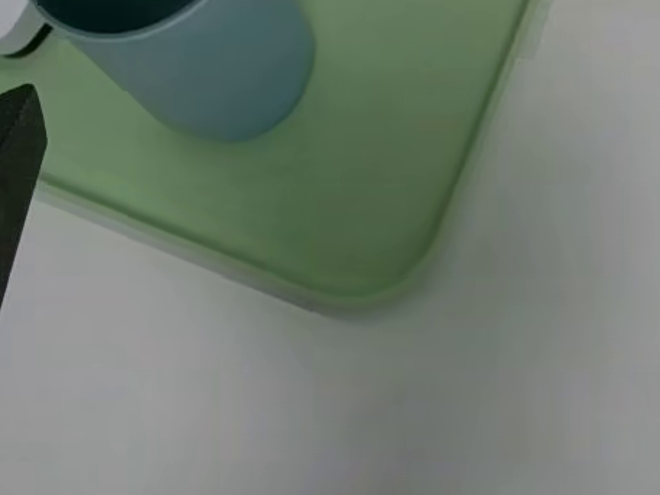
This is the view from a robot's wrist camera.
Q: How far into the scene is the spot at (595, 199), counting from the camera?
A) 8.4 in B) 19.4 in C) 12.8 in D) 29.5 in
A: C
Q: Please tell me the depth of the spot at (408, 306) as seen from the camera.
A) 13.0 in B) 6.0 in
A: A
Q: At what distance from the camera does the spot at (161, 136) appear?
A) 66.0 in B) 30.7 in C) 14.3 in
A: C
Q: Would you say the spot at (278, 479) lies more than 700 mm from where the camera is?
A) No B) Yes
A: A
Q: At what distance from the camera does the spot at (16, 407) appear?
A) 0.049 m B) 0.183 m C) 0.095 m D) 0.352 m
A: D
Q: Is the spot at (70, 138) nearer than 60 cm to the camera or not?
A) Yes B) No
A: A
